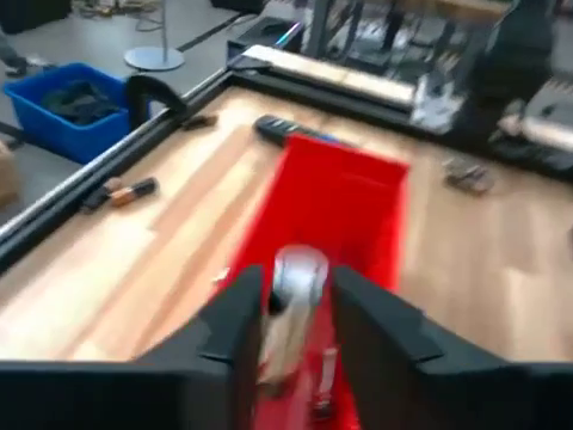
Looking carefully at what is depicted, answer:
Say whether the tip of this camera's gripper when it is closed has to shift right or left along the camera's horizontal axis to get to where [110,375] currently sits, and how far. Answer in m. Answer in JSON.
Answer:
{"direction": "left", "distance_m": 0.020}

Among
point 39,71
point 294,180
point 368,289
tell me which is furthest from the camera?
point 39,71

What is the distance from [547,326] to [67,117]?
1956 mm

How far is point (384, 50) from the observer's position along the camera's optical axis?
2.74m

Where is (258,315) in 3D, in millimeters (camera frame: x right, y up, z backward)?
(-6, -21, -82)

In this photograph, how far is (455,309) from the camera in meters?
0.35

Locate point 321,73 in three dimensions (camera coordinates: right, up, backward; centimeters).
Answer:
(6.1, 24.8, -68.4)

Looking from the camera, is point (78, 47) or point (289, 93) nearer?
point (289, 93)

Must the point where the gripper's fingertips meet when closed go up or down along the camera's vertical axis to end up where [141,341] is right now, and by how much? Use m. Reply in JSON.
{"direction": "down", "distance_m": 0.074}

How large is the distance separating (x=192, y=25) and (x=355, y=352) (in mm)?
3621

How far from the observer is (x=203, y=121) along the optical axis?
0.51 metres

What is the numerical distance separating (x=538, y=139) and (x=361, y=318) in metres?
0.61

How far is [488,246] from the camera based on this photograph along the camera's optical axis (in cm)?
41.8

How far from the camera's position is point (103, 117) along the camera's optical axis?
177.7cm

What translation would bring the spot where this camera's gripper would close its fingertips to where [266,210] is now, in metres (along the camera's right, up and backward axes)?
(-0.019, 0.023, -0.166)

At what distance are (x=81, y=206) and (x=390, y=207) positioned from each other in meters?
0.29

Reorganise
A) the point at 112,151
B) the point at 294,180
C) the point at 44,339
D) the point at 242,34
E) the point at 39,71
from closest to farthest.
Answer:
1. the point at 44,339
2. the point at 294,180
3. the point at 112,151
4. the point at 242,34
5. the point at 39,71

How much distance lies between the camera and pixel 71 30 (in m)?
2.83

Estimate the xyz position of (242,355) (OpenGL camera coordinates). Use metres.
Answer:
(-0.008, -0.024, -0.066)

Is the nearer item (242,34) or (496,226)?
(496,226)

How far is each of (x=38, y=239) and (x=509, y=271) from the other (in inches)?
17.60

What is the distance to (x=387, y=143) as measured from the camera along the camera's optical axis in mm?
543

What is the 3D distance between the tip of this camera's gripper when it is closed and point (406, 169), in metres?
0.24

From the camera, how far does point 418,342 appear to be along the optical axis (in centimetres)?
6.5

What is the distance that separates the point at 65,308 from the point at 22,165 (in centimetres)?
172.5

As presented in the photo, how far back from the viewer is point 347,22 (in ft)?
8.19

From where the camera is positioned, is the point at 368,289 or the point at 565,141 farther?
the point at 565,141
